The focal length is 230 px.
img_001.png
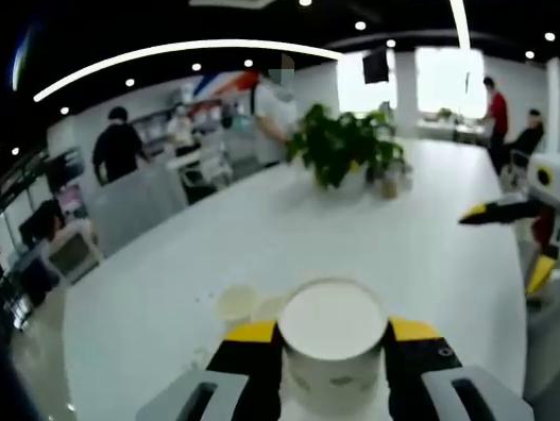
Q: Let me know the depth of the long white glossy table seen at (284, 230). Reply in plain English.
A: It's about 0.64m away.
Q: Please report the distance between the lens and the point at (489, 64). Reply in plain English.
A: It's roughly 2.22m from the lens.
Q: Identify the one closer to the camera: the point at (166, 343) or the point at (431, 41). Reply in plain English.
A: The point at (166, 343) is in front.
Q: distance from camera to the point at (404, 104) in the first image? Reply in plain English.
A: Roughly 4.02m.
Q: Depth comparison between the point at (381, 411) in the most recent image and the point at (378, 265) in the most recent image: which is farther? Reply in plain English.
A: It would be the point at (378, 265) in the most recent image.
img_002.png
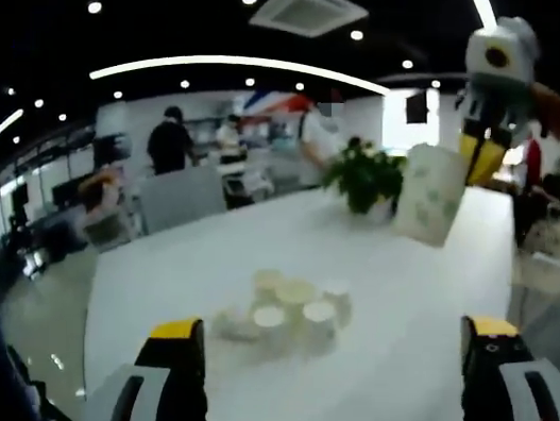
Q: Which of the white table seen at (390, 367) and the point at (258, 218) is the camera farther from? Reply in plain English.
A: That would be the point at (258, 218).
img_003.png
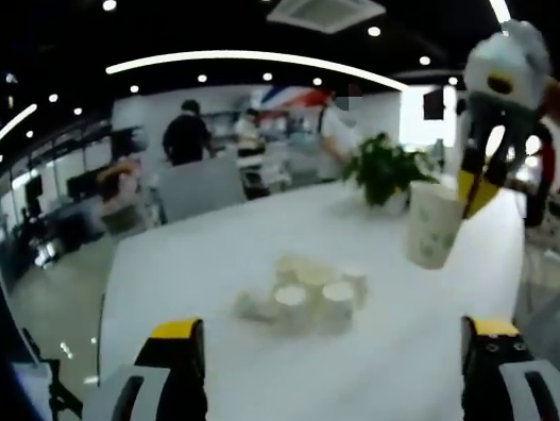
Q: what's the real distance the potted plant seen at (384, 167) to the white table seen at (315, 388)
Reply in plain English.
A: It comes to 0.71m.
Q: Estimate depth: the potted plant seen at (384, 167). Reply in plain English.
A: I'd say 0.73m.
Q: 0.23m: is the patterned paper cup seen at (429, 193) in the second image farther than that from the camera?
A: no
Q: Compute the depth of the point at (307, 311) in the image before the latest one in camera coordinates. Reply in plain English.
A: Roughly 0.33m from the viewpoint.
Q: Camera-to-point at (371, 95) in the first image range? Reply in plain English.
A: It's 4.31m away.
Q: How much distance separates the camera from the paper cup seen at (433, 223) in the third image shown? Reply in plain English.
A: 0.18m from the camera.
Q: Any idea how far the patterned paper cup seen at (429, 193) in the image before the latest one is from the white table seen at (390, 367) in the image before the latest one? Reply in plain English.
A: About 0.30m apart.
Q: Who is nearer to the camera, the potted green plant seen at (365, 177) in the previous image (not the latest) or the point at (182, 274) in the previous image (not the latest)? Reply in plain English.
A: The point at (182, 274) in the previous image (not the latest), I think.
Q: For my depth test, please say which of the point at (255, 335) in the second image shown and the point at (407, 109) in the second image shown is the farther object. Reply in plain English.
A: The point at (407, 109) in the second image shown, it's more distant.
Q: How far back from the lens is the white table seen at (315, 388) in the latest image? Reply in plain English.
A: It's about 0.26m away.
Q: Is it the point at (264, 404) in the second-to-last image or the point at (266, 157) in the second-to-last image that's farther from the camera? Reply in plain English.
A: That would be the point at (266, 157) in the second-to-last image.
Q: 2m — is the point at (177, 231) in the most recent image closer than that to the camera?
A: yes
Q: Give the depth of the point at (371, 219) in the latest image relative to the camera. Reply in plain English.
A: About 0.83m.
